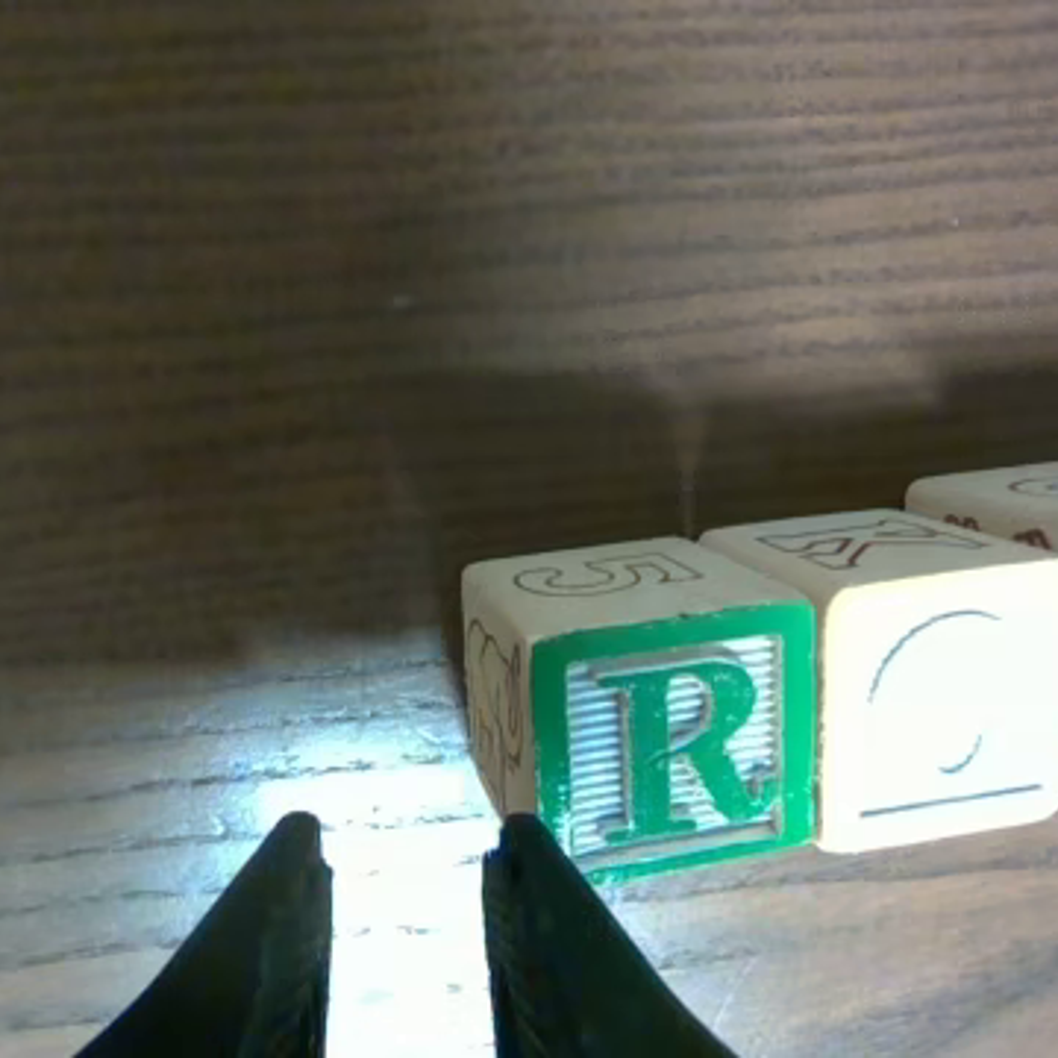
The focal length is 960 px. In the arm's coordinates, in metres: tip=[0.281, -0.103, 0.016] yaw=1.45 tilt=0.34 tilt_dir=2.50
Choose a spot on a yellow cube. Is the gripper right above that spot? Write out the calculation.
Yellow cube: pixel (953, 706)
Where the gripper would land: (354, 759)
Gap right in the picture ≈ 0.059 m
Gap up in the picture ≈ 0.015 m
Picture right, in the arm's axes = (cos(yaw), sin(yaw)) = (cos(1.45), sin(1.45)) = (0.121, 0.993)
Picture up, in the arm's axes = (-sin(yaw), cos(yaw)) = (-0.993, 0.121)
Move = gap right × picture right + gap up × picture up = 0.059 × (0.121, 0.993) + 0.015 × (-0.993, 0.121) = (-0.008, 0.060) m
Target = tip + move = (0.281, -0.103) + (-0.008, 0.060) = (0.273, -0.043) m
Distance to move = √((-0.008)² + 0.060²) = 0.061 m
Lined up (within 0.02 m)? 0.061 ≥ 0.02, so no
